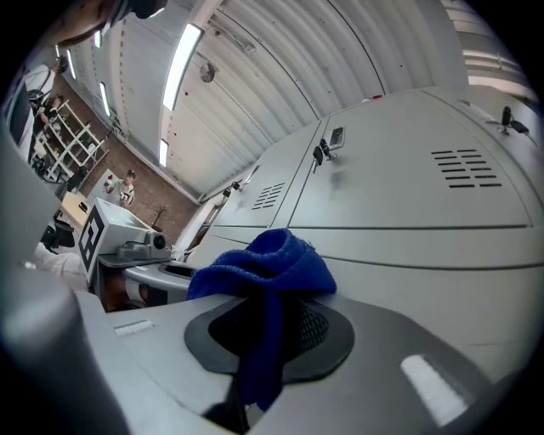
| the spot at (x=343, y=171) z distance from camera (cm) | 15.5 |
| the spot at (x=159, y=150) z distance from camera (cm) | 219.6 |
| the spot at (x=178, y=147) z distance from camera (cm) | 240.2 |
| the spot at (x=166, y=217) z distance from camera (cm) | 355.3 |
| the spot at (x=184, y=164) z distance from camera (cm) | 294.5 |
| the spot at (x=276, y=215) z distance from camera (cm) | 19.4 |
